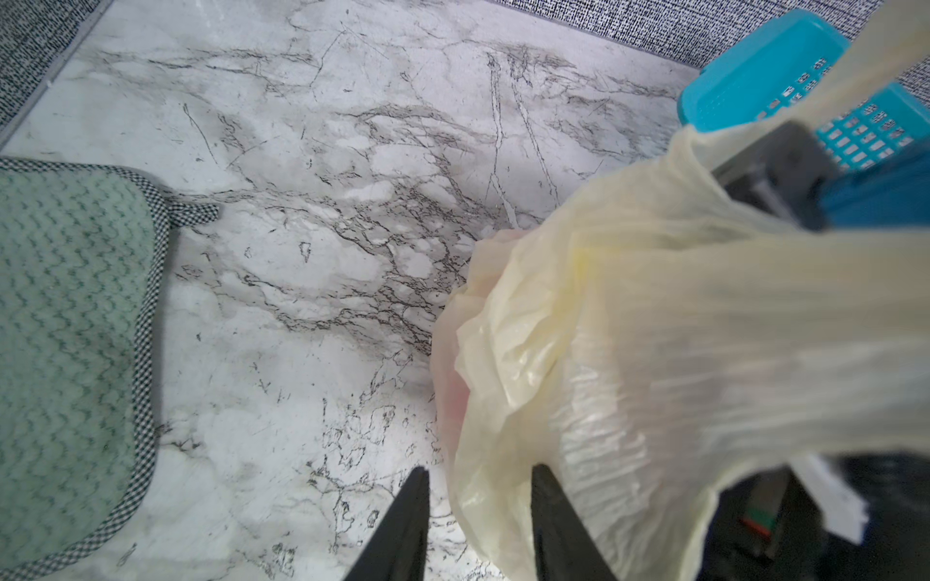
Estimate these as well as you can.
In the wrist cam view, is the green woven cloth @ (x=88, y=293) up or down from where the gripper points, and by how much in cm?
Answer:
up 0.3
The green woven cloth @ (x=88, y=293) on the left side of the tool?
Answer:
yes
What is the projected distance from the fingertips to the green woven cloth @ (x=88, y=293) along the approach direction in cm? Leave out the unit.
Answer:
10.9
